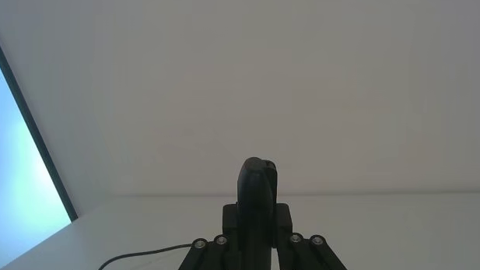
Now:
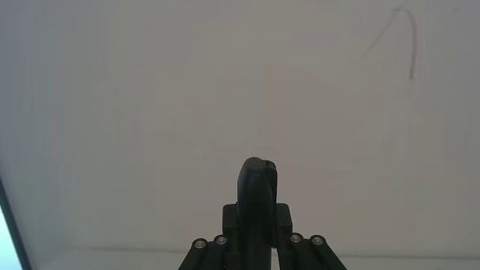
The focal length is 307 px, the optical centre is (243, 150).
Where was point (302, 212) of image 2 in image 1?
[336, 149]
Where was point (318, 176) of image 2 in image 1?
[354, 106]
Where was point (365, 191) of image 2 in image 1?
[408, 120]
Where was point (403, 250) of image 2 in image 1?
[451, 184]
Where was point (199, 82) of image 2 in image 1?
[215, 7]
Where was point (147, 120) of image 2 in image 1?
[161, 57]
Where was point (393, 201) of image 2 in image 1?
[441, 129]
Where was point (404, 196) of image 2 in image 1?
[456, 123]
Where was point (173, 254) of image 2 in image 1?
[201, 200]
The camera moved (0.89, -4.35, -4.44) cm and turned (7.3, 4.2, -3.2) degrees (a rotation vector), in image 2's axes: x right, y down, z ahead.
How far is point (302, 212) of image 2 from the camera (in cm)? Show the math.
Same point in image 1: (336, 149)
Lens distortion: small
Without the rotation = (336, 149) rotated by (-7.3, -4.2, 3.2) degrees = (311, 192)
Parallax in y = 192 - 212 = -20 px
Pixels from centre = 192 - 150 = 42 px
Depth = (focal length * move down - pixels from centre * move ahead) / parallax = (307 * (-4.35) - 42 * (-4.44)) / (-20) = (-1335.45 - (-186.48)) / (-20) = -1148.97 / (-20) = 57.4 cm
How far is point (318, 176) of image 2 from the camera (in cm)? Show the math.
Same point in image 1: (354, 106)
Lens distortion: small
Without the rotation = (354, 106) rotated by (-7.3, -4.2, 3.2) degrees = (329, 151)
Parallax in y = 151 - 176 = -25 px
Pixels from centre = 151 - 150 = 1 px
Depth = (focal length * move down - pixels from centre * move ahead) / parallax = (307 * (-4.35) - 1 * (-4.44)) / (-25) = (-1335.45 - (-4.44)) / (-25) = -1331.01 / (-25) = 53.2 cm
